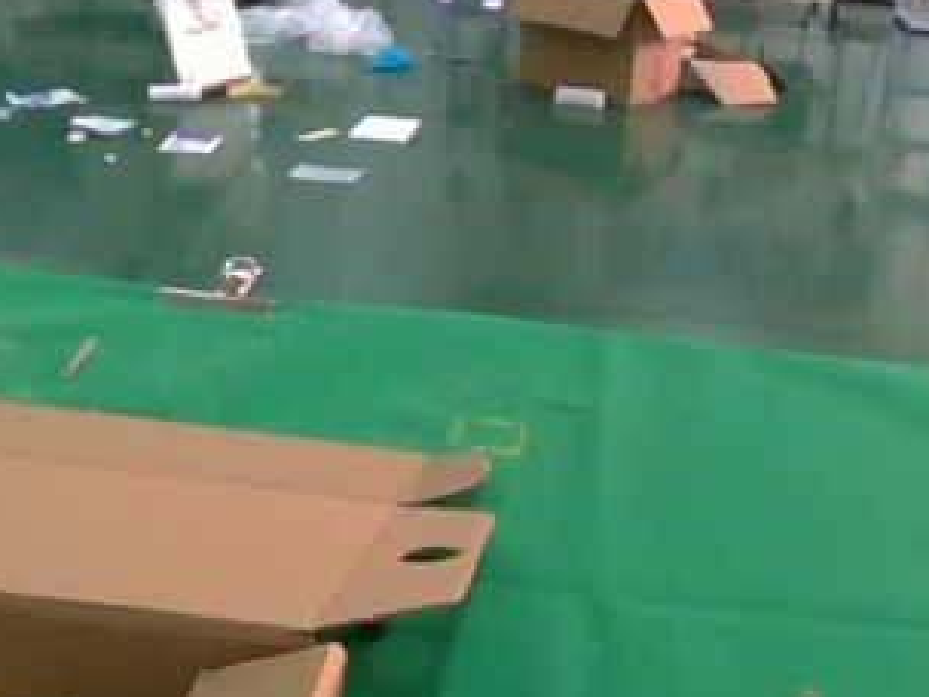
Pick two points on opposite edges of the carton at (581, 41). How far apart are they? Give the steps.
Physical size ≈ 57.1 cm
Endpoints: (521, 36), (682, 50)
Apparent size = √((682 − 521)² + (50 − 36)²) = 162 px
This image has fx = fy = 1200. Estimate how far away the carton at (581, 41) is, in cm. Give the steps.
Distance from the camera = focal length × physical size / apparent size = 1200 × 57.1 / 162 = 423.0 cm
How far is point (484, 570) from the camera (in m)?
0.517
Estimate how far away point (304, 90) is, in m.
4.032
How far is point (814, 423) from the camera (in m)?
0.654
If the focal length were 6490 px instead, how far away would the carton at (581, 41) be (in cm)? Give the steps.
Distance from the camera = focal length × physical size / apparent size = 6490 × 57.1 / 162 = 2287.5 cm
